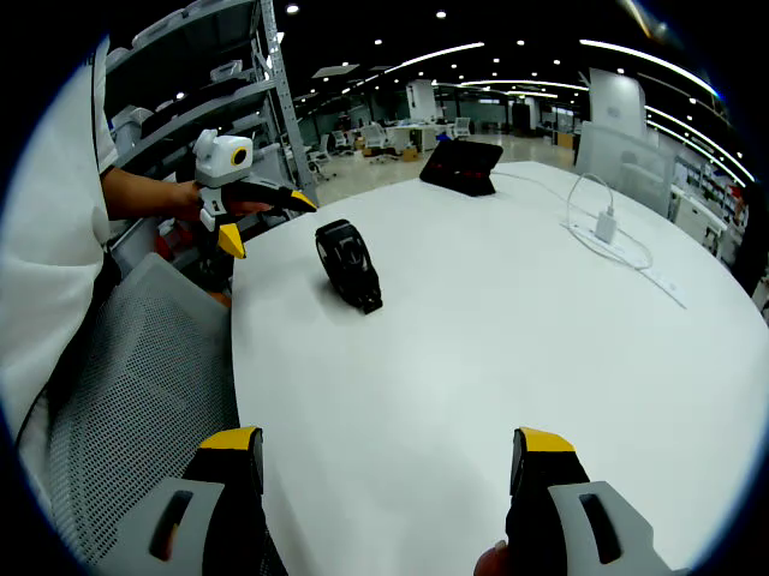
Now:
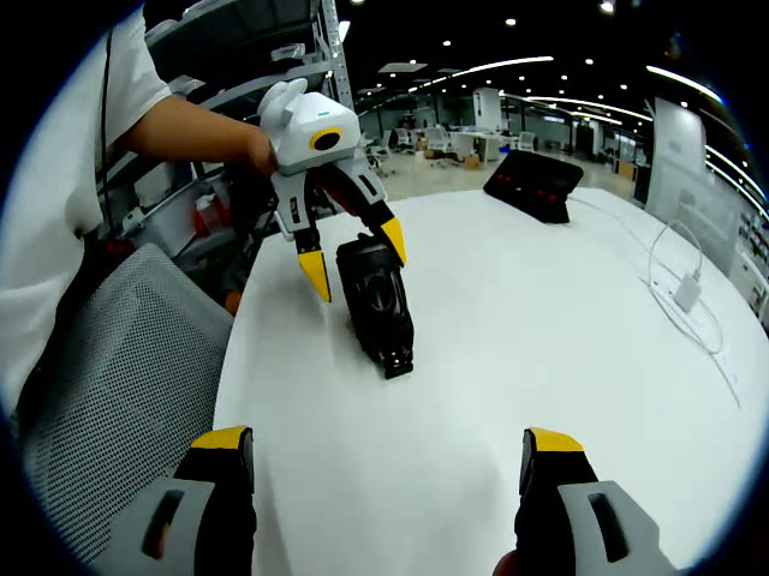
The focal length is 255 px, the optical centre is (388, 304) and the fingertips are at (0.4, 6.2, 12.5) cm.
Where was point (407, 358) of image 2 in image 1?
[377, 296]
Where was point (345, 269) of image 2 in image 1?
[325, 241]
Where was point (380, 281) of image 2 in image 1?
[351, 244]
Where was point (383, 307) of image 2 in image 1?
[356, 261]
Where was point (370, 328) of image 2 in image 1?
[347, 282]
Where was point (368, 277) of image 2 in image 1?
[343, 242]
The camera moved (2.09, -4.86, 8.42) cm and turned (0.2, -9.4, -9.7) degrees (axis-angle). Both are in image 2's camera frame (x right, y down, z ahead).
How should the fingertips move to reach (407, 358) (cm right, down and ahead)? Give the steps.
Same point in image 1: (377, 296)
Lens distortion: small
Without the rotation = (377, 296) rotated by (-0.2, 9.4, 9.7) degrees = (420, 299)
Shift in y = 299 - 358 = -59 px
Pixels from centre = 299 - 304 = -5 px
Depth = (focal length × move down - pixels from centre × move ahead) / shift = (255 × (-4.86) - (-5) × 8.42) / (-59) = (-1239.3 - (-42.1)) / (-59) = -1197.2 / (-59) = 20.3 cm
Right of the camera = (x - centre x) × depth / focal length = (407 - 388) × 20.3 / 255 = 1.5 cm
Down from the camera = (y - centre y) × depth / focal length = (358 - 304) × 20.3 / 255 = 4.3 cm
From the fingertips = (right, down, depth) - fingertips = (1.5, 4.3, 20.3) - (0.4, 6.2, 12.5) = (1.1, -1.9, 7.8) cm
Between the fingers? no
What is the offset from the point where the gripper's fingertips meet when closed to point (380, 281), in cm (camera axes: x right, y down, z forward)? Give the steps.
Same point in image 1: (351, 244)
Lens distortion: small
Without the rotation = (351, 244) rotated by (-0.2, 9.4, 9.7) degrees = (403, 244)
Shift in y = 244 - 281 = -37 px
Pixels from centre = 244 - 304 = -60 px
Depth = (focal length × move down - pixels from centre × move ahead) / shift = (255 × (-4.86) - (-60) × 8.42) / (-37) = (-1239.3 - (-505.2)) / (-37) = -734.1 / (-37) = 19.8 cm
Right of the camera = (x - centre x) × depth / focal length = (380 - 388) × 19.8 / 255 = -0.6 cm
Down from the camera = (y - centre y) × depth / focal length = (281 - 304) × 19.8 / 255 = -1.8 cm
From the fingertips = (right, down, depth) - fingertips = (-0.6, -1.8, 19.8) - (0.4, 6.2, 12.5) = (-1.0, -8.0, 7.3) cm
Between the fingers? no
